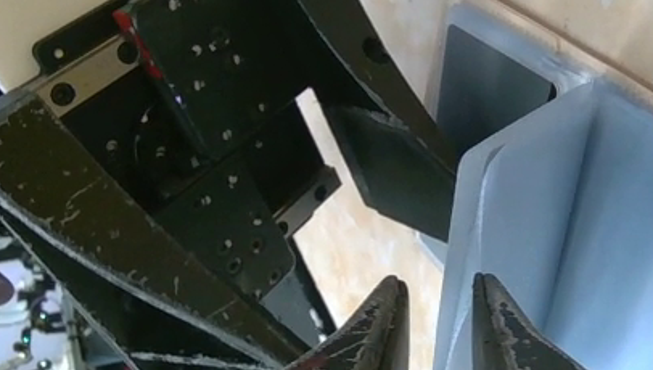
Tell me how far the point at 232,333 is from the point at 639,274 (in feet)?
0.325

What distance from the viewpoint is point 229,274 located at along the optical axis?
0.223 metres

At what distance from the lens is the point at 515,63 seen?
0.199 meters

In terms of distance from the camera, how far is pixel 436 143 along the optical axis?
201mm

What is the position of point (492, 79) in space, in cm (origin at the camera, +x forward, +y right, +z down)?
(20.9, 5.1, -3.2)

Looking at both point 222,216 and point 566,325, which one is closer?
point 566,325

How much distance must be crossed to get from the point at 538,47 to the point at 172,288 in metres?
0.117

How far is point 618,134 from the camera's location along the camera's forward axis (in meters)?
0.163

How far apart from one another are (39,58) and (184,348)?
8.2cm

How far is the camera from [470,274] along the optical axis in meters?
0.150

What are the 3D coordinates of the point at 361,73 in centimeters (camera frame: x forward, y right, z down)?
(20.0, 1.1, -3.2)

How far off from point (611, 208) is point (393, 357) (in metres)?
0.092

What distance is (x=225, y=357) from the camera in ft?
0.636

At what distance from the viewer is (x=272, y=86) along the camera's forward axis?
21.6 cm

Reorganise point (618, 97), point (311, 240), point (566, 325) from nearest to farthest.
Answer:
point (618, 97) < point (566, 325) < point (311, 240)

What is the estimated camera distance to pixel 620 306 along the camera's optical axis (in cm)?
16.6

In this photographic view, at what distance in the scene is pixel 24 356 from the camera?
322.7 centimetres

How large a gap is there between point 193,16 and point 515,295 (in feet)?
0.370

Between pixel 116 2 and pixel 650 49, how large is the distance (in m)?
0.140

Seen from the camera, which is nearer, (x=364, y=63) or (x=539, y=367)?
(x=539, y=367)

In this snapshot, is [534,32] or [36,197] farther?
[534,32]

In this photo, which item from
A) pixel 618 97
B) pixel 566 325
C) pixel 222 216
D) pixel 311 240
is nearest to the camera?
pixel 618 97

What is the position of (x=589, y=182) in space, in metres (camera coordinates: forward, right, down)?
(0.174, 0.069, -0.001)
